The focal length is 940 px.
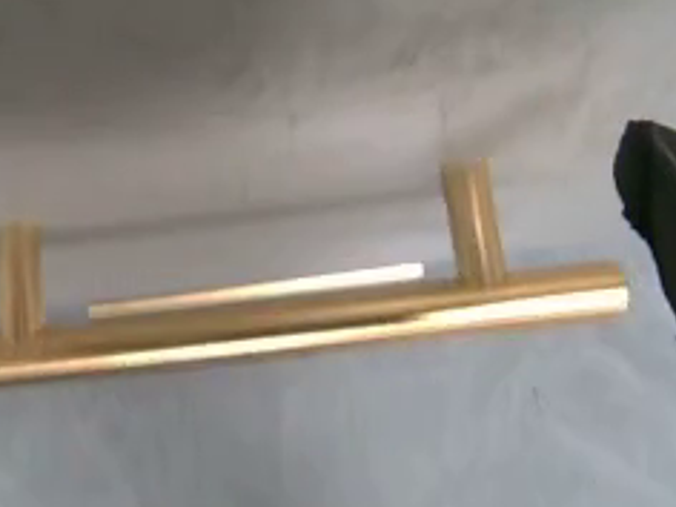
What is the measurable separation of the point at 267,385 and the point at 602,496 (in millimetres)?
218

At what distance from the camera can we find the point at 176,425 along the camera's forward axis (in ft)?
2.020

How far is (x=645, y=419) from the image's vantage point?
0.617 metres

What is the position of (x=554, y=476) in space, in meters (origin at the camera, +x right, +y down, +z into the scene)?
(0.130, 0.136, 0.616)

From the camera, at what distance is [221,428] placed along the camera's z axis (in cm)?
61.5

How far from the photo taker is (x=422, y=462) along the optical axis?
0.614m

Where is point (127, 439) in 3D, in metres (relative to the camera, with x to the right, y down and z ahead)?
(-0.139, 0.122, 0.614)

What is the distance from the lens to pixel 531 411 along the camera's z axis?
24.28 inches

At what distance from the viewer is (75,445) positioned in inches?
24.16

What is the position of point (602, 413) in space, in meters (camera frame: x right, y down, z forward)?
(0.160, 0.097, 0.617)

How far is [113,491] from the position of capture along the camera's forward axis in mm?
610

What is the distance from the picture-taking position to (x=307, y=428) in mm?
616

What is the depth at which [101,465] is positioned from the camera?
612mm

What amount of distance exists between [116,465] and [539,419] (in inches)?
10.67

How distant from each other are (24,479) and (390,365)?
252 millimetres
